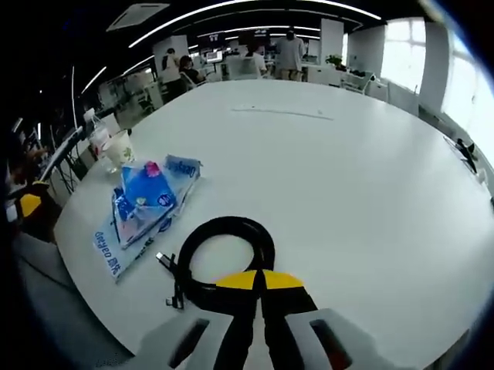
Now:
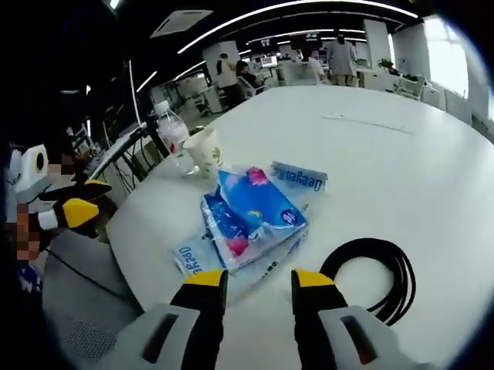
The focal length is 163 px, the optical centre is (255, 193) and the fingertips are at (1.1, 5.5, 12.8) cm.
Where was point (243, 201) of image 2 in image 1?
[136, 190]
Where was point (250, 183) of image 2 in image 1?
[147, 175]
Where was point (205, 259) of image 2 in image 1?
[111, 240]
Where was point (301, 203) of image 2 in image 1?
[177, 188]
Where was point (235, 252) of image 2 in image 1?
[126, 232]
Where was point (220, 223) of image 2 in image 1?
[120, 210]
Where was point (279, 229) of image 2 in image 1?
[150, 209]
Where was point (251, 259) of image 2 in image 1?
[135, 236]
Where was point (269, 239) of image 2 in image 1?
[147, 219]
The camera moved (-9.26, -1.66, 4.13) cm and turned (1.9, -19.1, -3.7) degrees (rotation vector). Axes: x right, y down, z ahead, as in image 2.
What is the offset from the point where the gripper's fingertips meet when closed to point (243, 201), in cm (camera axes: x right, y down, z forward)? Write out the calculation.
Match in image 1: (136, 190)
Lens distortion: too large to triangulate
Estimated depth ≈ 22.1 cm
Right of the camera = (x − centre x) × depth / focal length = (243 − 255) × 22.1 / 163 = -1.6 cm
Down from the camera = (y − centre y) × depth / focal length = (201 − 193) × 22.1 / 163 = 1.1 cm
From the fingertips = (right, down, depth) − fingertips = (-1.6, 1.1, 22.1) − (1.1, 5.5, 12.8) = (-2.7, -4.4, 9.3) cm
Would the fingertips close on that exact spot? no
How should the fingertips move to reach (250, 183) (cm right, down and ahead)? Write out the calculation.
Match in image 1: (147, 175)
Lens distortion: too large to triangulate
Estimated depth ≈ 24.1 cm
Right of the camera = (x − centre x) × depth / focal length = (250 − 255) × 24.1 / 163 = -0.7 cm
Down from the camera = (y − centre y) × depth / focal length = (183 − 193) × 24.1 / 163 = -1.5 cm
From the fingertips = (right, down, depth) − fingertips = (-0.7, -1.5, 24.1) − (1.1, 5.5, 12.8) = (-1.8, -7.0, 11.3) cm
Would the fingertips close on that exact spot? no
